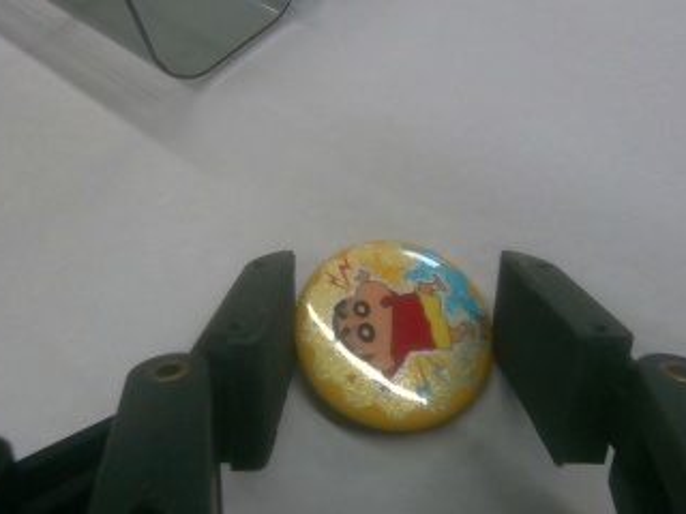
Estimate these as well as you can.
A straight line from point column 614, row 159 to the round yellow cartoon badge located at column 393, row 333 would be 3 in long.
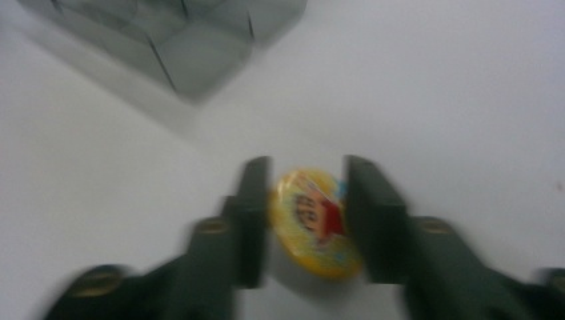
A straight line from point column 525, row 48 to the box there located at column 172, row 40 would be 9 in long.
